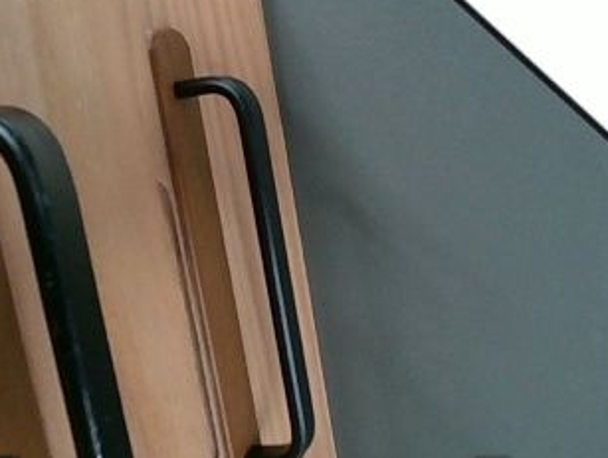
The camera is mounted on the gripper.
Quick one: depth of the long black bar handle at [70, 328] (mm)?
around 167 millimetres

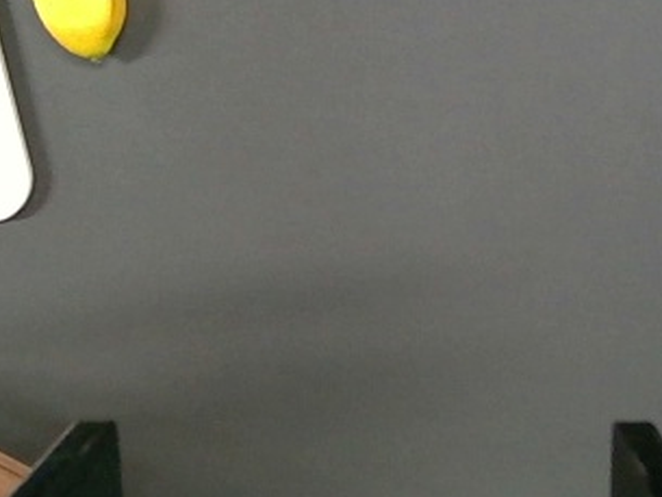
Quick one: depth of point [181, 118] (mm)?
around 617 millimetres

